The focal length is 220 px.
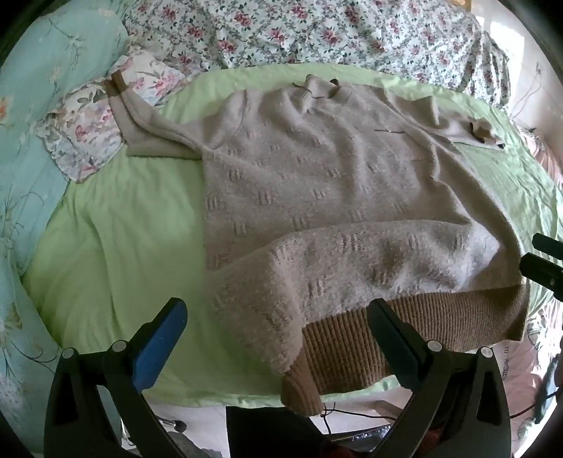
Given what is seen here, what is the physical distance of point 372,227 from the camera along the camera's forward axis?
0.619ft

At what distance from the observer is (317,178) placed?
269mm

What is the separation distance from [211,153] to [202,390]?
293mm

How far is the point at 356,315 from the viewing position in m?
0.177

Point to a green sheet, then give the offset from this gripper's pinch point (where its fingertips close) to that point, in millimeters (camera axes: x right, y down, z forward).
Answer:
(116,246), offset (-218, -21, 106)

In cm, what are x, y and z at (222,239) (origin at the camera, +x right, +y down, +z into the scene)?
(-6.0, 0.3, 23.3)

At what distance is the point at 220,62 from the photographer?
46.6 cm

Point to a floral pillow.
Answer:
(81, 134)

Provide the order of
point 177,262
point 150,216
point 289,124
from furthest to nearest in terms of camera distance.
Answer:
point 289,124 > point 150,216 > point 177,262

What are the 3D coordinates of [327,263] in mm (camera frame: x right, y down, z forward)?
(41, 22, 178)

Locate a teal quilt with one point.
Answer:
(31, 105)

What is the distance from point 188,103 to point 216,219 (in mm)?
359

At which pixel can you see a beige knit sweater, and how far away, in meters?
(316, 183), 0.263 meters

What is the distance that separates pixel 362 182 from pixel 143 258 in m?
0.290

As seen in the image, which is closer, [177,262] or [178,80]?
[177,262]

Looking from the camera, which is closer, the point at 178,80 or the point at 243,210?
the point at 243,210

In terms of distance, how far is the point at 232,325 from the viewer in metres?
0.144

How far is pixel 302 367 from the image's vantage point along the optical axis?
13.0cm

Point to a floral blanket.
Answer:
(316, 31)

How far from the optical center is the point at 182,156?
0.313 metres

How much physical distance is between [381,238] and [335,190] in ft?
0.313

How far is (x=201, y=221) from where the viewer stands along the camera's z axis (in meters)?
0.250
